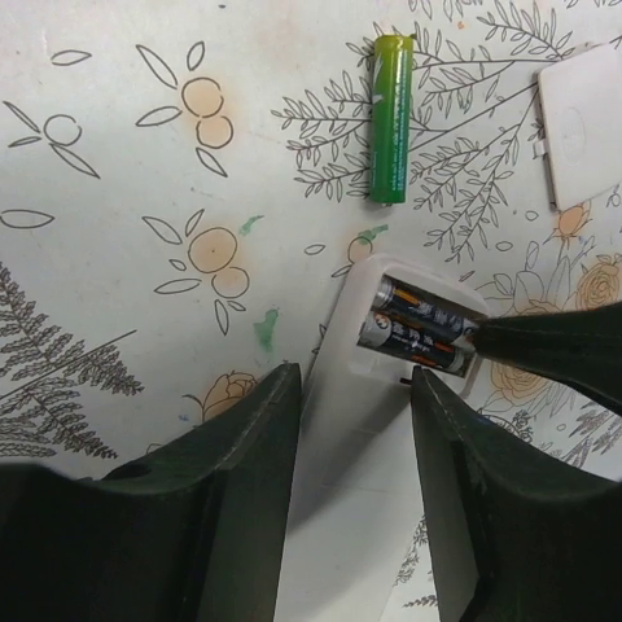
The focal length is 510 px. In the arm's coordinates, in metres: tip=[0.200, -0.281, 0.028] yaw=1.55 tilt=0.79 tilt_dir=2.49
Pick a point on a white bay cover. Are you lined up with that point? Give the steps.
White bay cover: pixel (585, 123)
Spot straight below the gripper: (355, 377)
Gap right in the picture ≈ 0.092 m
Gap up in the picture ≈ 0.075 m
Picture right, in the arm's axes = (cos(yaw), sin(yaw)) = (cos(1.55), sin(1.55)) = (0.021, 1.000)
Picture up, in the arm's axes = (-sin(yaw), cos(yaw)) = (-1.000, 0.021)
Move = gap right * picture right + gap up * picture up = 0.092 * (0.021, 1.000) + 0.075 * (-1.000, 0.021) = (-0.073, 0.094) m
New position = tip + move = (0.200, -0.281) + (-0.073, 0.094) = (0.127, -0.187) m
Distance to move = sqrt((-0.073)^2 + 0.094^2) = 0.119 m
Lined up (within 0.02 m)? 0.119 >= 0.02, so no
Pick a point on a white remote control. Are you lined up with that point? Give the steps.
White remote control: pixel (346, 468)
Spot straight below the gripper: (355, 377)
Gap right in the picture ≈ -0.005 m
Gap up in the picture ≈ -0.026 m
Picture right, in the arm's axes = (cos(yaw), sin(yaw)) = (cos(1.55), sin(1.55)) = (0.021, 1.000)
Picture up, in the arm's axes = (-sin(yaw), cos(yaw)) = (-1.000, 0.021)
Move = gap right * picture right + gap up * picture up = -0.005 * (0.021, 1.000) + (-0.026) * (-1.000, 0.021) = (0.026, -0.006) m
New position = tip + move = (0.200, -0.281) + (0.026, -0.006) = (0.226, -0.287) m
Distance to move = sqrt(0.026^2 + (-0.006)^2) = 0.027 m
Lined up (within 0.02 m)? 0.027 >= 0.02, so no
